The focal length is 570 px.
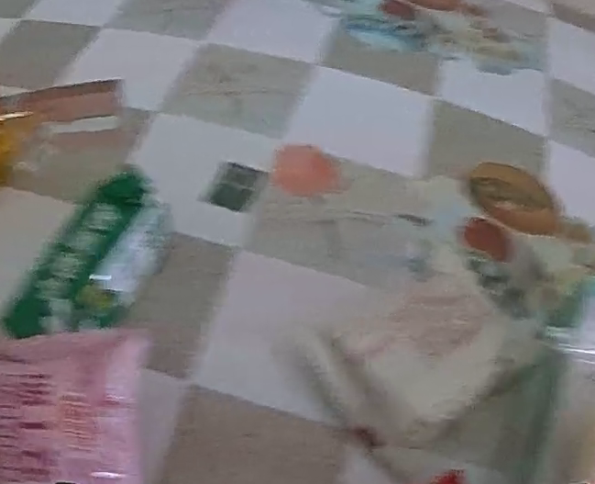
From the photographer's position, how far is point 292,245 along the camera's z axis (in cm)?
24.1

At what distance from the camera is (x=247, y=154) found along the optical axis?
264 mm

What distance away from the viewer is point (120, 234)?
19.0cm

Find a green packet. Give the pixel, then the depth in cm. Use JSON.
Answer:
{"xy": [93, 257], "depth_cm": 18.6}

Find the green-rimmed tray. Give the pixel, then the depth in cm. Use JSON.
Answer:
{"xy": [569, 427], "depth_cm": 17.2}

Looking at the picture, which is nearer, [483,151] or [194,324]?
[194,324]

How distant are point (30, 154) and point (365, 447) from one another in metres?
0.210

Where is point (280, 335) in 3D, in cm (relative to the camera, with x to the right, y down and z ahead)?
(-0.7, 3.7, 21.9)

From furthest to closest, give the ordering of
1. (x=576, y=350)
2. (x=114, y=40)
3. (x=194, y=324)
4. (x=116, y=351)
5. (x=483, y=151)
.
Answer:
(x=114, y=40) > (x=483, y=151) > (x=194, y=324) > (x=576, y=350) > (x=116, y=351)

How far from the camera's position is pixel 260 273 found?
233 mm

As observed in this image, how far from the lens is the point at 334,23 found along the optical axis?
32.4cm

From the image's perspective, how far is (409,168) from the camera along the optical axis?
0.877 feet

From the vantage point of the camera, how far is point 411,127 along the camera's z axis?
28.2 centimetres

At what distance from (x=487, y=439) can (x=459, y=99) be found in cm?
18.4

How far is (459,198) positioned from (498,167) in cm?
3.4

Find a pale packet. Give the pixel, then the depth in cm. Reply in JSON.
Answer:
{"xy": [413, 344], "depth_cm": 20.2}

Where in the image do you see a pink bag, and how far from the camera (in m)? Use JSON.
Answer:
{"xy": [70, 436], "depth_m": 0.149}

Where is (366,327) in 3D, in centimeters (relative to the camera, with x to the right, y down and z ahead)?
(2.5, 3.1, 20.4)

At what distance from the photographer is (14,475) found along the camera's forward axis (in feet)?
0.477

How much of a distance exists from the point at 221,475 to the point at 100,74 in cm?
22.0

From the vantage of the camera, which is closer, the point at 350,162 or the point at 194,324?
the point at 194,324
